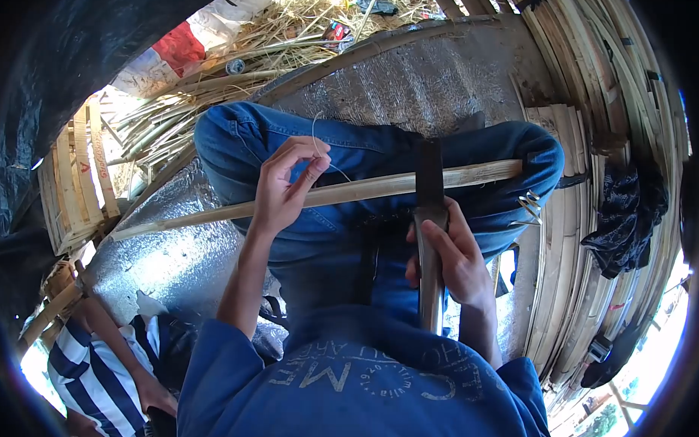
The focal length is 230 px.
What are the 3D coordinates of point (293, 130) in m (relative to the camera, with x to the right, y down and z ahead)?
(-0.085, -0.133, 0.328)

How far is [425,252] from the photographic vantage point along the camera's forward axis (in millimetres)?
255

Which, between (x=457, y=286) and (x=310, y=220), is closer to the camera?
(x=457, y=286)

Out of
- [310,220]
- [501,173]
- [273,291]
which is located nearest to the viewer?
[501,173]

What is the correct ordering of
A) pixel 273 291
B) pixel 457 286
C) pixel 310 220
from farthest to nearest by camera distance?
pixel 273 291 > pixel 310 220 > pixel 457 286

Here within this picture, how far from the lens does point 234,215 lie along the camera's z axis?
348 millimetres

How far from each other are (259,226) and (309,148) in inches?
4.40

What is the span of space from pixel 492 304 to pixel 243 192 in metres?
0.376

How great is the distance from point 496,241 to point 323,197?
10.62 inches

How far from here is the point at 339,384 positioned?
186mm

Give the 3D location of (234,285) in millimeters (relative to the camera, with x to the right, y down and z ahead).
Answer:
(-166, 98, 298)

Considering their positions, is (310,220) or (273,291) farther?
(273,291)

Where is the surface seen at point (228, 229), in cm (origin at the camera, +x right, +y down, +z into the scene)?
(-26.8, 2.6, 46.5)

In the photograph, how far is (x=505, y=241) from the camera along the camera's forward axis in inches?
12.16

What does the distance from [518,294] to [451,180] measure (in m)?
0.556

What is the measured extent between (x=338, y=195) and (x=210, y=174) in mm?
213

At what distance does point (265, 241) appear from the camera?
0.923 feet

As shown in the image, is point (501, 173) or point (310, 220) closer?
point (501, 173)

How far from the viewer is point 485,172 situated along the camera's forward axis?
26.5 centimetres

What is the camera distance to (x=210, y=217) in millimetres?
349

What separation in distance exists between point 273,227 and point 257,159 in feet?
0.367

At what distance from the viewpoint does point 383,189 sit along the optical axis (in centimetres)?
29.8

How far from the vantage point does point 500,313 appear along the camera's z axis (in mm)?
562
